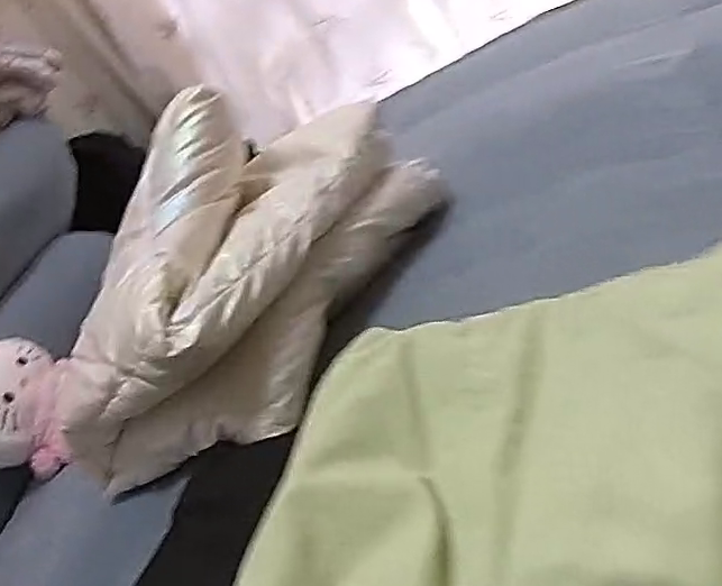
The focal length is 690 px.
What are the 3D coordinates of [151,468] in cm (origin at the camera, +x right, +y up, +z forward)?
(-16.8, -12.6, 50.7)

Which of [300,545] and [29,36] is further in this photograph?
[29,36]

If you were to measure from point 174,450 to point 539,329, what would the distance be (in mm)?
298

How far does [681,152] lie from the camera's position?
1.288 ft

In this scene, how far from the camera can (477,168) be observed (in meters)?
0.58

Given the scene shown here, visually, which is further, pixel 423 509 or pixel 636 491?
pixel 423 509

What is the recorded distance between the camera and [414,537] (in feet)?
0.78

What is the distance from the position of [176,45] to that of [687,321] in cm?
136.4

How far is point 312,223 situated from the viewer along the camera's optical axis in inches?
17.87

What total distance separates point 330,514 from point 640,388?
0.437 ft

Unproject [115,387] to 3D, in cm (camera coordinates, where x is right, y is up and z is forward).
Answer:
(-17.1, -5.6, 44.9)

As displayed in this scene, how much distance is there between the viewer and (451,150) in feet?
2.17

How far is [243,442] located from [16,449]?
0.50 metres

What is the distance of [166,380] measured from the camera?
42.0cm

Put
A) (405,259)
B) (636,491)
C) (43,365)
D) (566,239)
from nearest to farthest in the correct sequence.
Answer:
(636,491) < (566,239) < (405,259) < (43,365)

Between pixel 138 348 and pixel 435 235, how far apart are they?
0.759ft

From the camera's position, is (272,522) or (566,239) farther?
(566,239)

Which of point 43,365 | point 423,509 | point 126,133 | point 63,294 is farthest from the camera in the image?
point 126,133

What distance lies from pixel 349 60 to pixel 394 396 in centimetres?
110.7

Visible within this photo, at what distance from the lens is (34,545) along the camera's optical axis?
2.110ft

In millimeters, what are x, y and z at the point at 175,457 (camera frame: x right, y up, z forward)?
(-139, -112, 482)

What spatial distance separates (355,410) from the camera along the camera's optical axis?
30.4cm

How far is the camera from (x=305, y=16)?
127.0 centimetres
